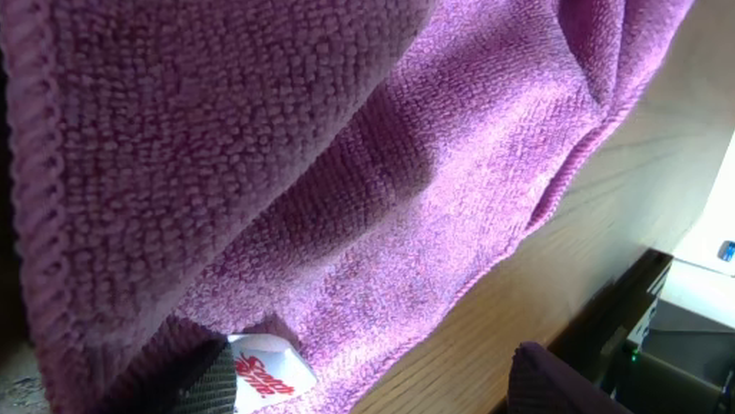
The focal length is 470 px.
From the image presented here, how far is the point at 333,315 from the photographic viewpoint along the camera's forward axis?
0.12 meters

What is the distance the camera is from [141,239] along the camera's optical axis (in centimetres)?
6.0

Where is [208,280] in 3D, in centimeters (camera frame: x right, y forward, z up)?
(-2.8, 8.0, -1.3)

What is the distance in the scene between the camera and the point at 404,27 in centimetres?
7.7

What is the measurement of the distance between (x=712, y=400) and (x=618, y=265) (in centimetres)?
11.1

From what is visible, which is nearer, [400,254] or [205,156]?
[205,156]

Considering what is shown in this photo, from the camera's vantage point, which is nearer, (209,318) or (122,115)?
(122,115)

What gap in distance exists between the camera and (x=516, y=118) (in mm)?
137

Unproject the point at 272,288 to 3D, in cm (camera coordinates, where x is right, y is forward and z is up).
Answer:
(-1.9, 9.3, -1.6)

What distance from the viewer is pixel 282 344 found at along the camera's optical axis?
10.1cm

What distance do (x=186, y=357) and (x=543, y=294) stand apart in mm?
209

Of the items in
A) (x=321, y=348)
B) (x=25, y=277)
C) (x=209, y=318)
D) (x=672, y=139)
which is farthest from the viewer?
(x=672, y=139)

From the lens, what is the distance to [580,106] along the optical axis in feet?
0.49

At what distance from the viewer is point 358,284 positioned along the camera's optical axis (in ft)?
0.39

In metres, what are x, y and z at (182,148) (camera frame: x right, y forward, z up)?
(-0.025, 0.062, 0.008)

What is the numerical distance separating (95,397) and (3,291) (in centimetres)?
2.0

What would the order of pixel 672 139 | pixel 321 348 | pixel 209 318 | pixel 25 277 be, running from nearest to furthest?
pixel 25 277
pixel 209 318
pixel 321 348
pixel 672 139

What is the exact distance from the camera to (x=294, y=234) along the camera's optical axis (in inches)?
3.62

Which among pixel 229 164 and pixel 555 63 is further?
pixel 555 63

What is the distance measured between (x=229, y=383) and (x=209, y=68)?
63 mm

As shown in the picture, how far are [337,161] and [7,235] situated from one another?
0.06 metres

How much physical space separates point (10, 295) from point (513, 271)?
7.14 inches

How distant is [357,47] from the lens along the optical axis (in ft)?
0.24
